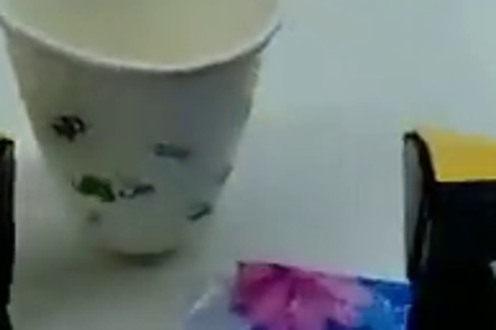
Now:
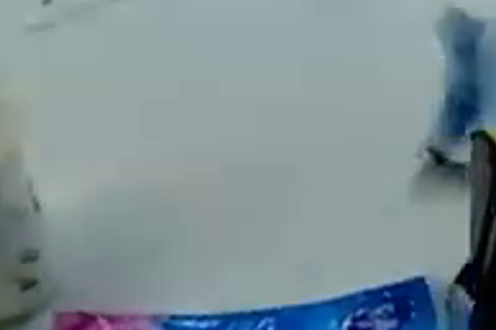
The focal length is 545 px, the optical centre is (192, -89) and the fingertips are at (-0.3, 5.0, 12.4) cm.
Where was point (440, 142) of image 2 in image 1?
out of view
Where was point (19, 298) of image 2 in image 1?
[178, 230]
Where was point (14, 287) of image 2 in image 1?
[182, 215]
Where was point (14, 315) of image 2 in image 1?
[160, 251]
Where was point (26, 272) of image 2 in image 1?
[207, 196]
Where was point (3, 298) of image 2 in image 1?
[160, 228]
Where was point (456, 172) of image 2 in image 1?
out of view
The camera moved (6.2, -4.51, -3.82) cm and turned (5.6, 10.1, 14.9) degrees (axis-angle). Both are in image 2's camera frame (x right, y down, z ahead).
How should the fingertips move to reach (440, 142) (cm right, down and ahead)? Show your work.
Same point in image 1: out of view, so can't triangulate
Depth by eye ≈ 19.6 cm
Right of the camera ≈ 10.4 cm
Down from the camera ≈ 9.7 cm
From the fingertips = (right, down, depth) - fingertips = (10.4, 9.7, 19.6) - (-0.3, 5.0, 12.4) = (10.7, 4.7, 7.2) cm
Would the fingertips close on that exact spot? no
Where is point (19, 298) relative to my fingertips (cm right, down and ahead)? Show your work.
Same point in image 1: (178, 230)
Lens distortion: too large to triangulate
Depth by eye ≈ 15.4 cm
Right of the camera ≈ -6.4 cm
Down from the camera ≈ 14.1 cm
From the fingertips = (right, down, depth) - fingertips = (-6.4, 14.1, 15.4) - (-0.3, 5.0, 12.4) = (-6.1, 9.1, 3.0) cm
Would the fingertips close on that exact spot? no
